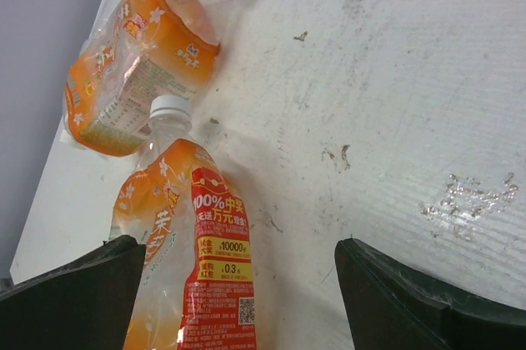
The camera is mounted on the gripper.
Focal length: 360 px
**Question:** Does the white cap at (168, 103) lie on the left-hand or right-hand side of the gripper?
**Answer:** left

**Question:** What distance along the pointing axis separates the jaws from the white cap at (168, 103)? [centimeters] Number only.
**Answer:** 13.8

